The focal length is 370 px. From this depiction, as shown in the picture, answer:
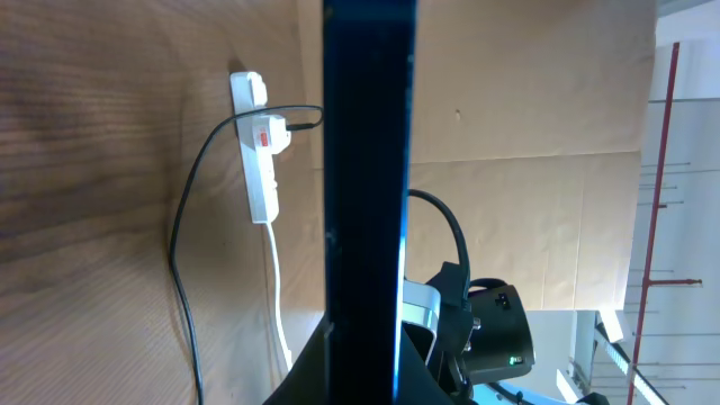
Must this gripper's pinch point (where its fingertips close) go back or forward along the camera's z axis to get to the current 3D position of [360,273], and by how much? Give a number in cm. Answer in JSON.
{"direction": "back", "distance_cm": 4.0}

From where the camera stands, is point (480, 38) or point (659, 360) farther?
point (659, 360)

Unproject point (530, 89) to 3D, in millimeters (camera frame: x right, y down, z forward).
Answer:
(371, -250, 804)

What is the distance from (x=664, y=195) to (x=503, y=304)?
3.30m

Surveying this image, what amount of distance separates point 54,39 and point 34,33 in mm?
12

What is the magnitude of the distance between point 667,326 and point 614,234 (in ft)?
9.80

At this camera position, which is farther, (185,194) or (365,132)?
(185,194)

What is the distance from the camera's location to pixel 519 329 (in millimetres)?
245

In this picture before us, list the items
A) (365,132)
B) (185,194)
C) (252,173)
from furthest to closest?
(252,173)
(185,194)
(365,132)

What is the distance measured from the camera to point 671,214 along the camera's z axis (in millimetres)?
2760

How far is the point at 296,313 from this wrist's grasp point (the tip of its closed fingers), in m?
0.66

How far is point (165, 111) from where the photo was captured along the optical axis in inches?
13.00

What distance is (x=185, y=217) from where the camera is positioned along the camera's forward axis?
35.3 cm

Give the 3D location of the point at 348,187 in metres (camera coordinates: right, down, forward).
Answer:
(-0.002, -0.002, 0.052)

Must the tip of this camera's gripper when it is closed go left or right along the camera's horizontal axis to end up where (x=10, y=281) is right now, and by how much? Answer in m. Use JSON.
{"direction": "left", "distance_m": 0.184}

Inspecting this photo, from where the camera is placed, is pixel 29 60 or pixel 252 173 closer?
pixel 29 60

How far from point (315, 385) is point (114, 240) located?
0.26m

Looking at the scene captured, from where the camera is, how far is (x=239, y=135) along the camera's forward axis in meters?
0.48

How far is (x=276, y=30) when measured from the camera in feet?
2.21

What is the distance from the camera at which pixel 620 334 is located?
292.9 cm

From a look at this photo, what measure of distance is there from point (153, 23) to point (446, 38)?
63.2 centimetres

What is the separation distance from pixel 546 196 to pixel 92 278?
88.2 cm

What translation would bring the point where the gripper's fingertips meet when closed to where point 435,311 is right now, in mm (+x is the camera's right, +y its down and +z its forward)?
(34, 14, 67)

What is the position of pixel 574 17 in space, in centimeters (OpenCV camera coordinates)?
(44.1, -38.6, 75.4)

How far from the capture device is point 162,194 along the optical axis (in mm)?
319

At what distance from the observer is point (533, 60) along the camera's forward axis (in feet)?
2.58

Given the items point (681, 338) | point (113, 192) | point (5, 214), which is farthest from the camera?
point (681, 338)
